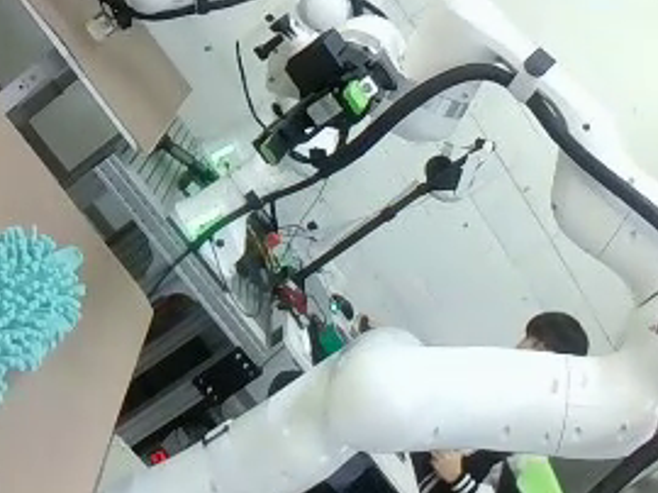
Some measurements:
(1) Would you say point <654, 20> is behind point <166, 208>, depth-wise, from the camera's view? True or false?
Solution: True
(2) camera distance: point <166, 103> less than point <215, 108>? True or false?
Solution: True
(3) What's the depth to point <405, 408>? No need to be exact. Reply in plain English.
Solution: Around 0.9 metres.
(4) Is point <149, 491> farther from the camera than point <103, 416>, or is it the other way around? Reply in plain English.
Solution: The more distant is point <149, 491>.
